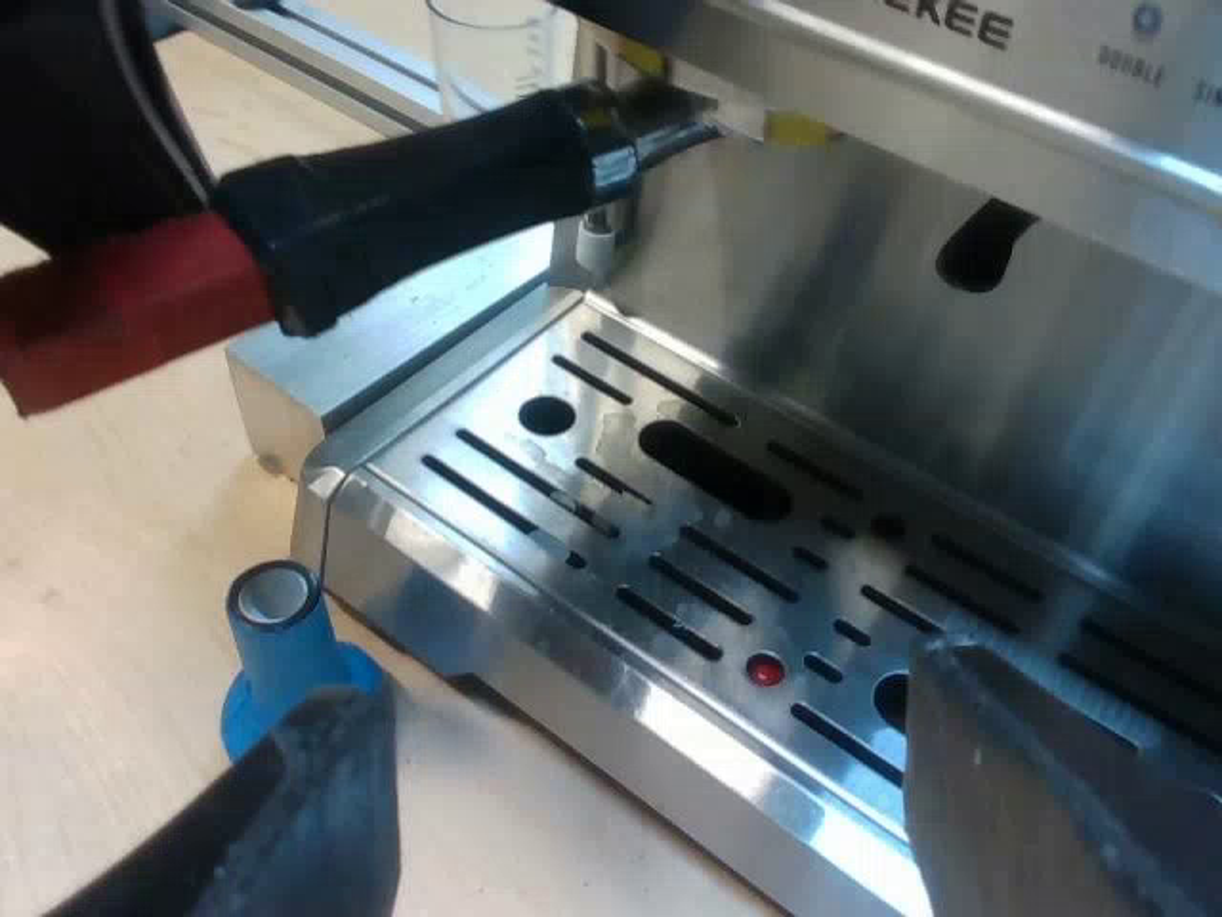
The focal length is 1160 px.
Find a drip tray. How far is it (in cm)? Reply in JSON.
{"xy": [676, 568], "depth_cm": 34.6}
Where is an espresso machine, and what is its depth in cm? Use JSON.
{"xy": [850, 396], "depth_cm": 37.7}
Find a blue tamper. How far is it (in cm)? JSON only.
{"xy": [291, 650], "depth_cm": 31.7}
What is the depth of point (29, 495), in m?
0.425
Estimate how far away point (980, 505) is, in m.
0.367
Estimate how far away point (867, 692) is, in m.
0.321
